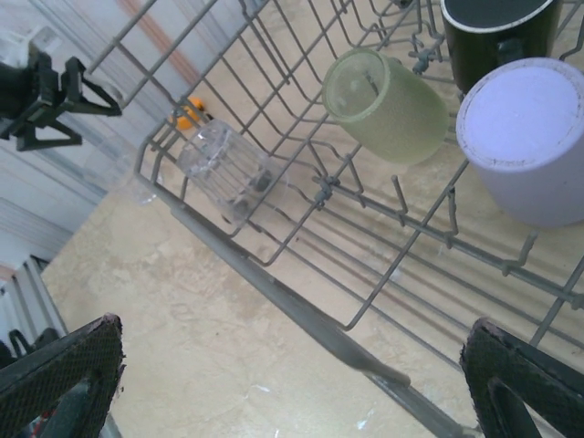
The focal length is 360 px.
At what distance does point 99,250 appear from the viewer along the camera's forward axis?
58.1 cm

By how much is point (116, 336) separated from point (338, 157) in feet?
1.21

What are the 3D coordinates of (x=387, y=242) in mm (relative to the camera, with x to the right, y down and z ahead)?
(89, 23, 329)

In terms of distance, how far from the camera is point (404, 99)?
0.895 ft

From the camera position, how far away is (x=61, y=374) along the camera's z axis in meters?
0.07

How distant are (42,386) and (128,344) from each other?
1.418 feet

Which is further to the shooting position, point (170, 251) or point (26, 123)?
point (170, 251)

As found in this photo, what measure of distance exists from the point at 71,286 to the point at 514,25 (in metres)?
0.64

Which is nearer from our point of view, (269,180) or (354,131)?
(354,131)

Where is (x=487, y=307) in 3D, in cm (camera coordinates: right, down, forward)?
(15.8, 7.3, 28.5)

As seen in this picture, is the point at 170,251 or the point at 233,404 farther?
the point at 170,251

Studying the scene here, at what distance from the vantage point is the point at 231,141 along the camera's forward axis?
0.34 m

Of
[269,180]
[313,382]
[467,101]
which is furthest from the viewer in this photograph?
[269,180]

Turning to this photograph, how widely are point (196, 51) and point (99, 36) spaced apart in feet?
0.62

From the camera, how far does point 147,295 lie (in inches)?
18.68

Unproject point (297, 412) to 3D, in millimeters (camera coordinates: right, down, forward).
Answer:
(7, 171, 312)

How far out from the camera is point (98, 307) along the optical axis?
51.0cm

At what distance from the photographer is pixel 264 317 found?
1.232ft

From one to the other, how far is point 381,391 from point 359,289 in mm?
90

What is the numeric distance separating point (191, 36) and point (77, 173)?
35.4 cm

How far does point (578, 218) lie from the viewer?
9.49 inches

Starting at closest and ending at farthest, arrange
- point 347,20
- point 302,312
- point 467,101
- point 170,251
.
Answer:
1. point 302,312
2. point 467,101
3. point 170,251
4. point 347,20

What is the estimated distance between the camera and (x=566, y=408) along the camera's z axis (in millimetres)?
60
